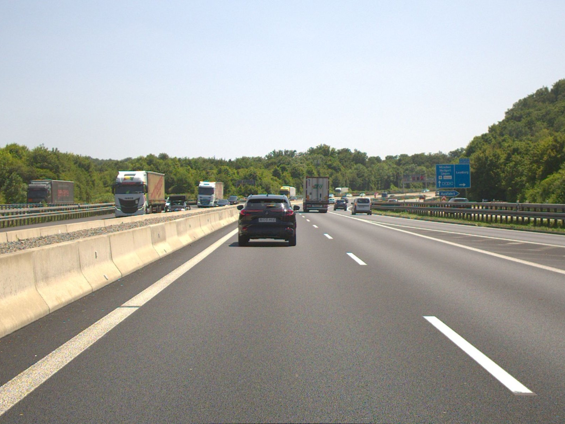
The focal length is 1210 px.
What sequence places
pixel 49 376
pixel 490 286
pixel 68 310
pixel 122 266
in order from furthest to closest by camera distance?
pixel 122 266 > pixel 490 286 > pixel 68 310 > pixel 49 376

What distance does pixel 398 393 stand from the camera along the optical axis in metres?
9.22

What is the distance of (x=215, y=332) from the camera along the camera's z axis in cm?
1338

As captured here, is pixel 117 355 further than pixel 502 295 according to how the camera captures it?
No

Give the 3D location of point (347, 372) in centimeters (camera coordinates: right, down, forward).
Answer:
(56, 137, 1041)

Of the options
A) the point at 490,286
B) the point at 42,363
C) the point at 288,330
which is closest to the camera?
the point at 42,363

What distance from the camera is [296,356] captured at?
36.8ft

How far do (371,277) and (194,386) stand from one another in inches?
502

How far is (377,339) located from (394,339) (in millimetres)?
189

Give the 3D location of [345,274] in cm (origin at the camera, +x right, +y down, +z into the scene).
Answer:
(122, 118, 2333)

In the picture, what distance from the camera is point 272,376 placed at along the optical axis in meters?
10.1

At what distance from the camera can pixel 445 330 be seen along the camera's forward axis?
13598mm

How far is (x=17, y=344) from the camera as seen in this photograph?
1220cm

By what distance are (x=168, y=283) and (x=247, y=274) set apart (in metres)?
2.85

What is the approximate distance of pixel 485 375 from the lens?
10274 millimetres

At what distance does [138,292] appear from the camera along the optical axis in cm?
1890

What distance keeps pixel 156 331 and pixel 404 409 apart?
523 centimetres

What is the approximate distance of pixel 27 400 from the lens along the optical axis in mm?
8921

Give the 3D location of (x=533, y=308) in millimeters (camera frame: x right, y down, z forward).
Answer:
(3384, 1292, 16296)

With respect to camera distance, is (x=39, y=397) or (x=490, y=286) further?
(x=490, y=286)

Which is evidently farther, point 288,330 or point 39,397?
point 288,330

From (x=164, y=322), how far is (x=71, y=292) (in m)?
2.85

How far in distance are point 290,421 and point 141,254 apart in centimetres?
1714
